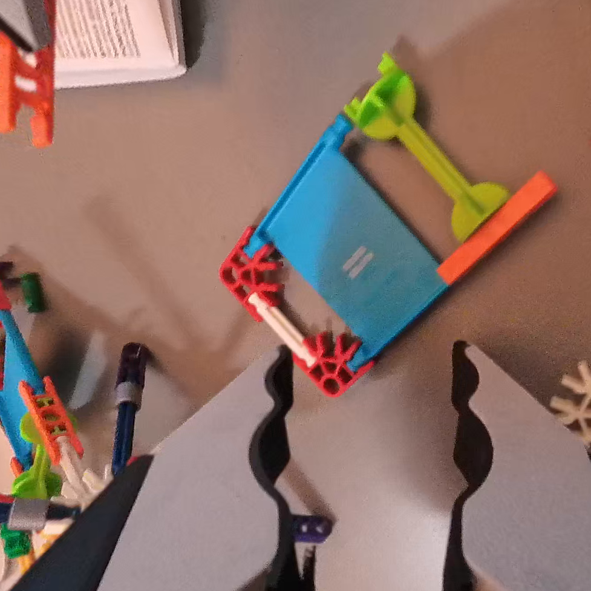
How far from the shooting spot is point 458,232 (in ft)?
0.47

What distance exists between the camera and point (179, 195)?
0.670 feet

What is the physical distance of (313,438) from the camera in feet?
0.61

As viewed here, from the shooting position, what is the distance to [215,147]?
0.19m

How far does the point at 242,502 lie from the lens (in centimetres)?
7.8

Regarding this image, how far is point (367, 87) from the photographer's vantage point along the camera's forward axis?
0.16 meters

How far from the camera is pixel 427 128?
15.6cm

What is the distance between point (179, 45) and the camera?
0.18 m
